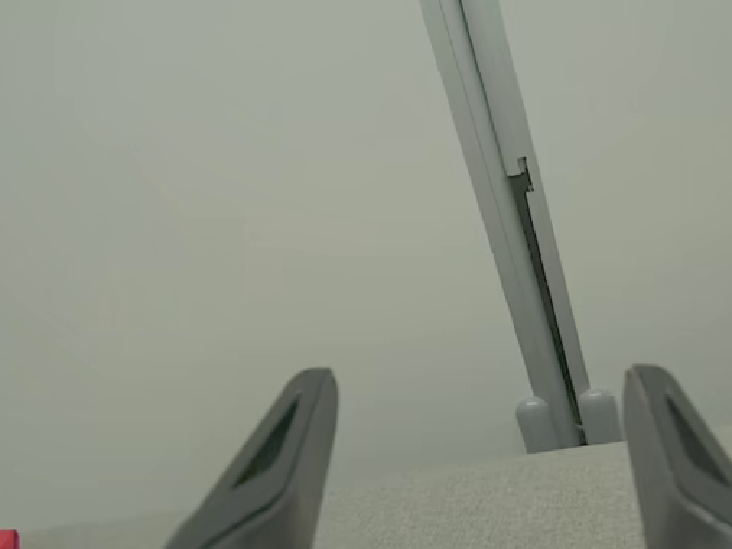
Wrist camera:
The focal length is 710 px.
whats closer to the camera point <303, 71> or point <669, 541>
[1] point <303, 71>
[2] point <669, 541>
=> 2
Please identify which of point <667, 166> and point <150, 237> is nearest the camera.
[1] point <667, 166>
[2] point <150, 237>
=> 1
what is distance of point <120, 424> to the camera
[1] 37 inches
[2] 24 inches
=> 1
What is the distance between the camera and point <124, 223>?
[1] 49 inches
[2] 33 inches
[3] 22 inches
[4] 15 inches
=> 2
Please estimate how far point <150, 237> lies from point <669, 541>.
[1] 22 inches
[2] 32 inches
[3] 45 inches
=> 2
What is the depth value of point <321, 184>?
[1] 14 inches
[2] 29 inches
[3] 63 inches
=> 2
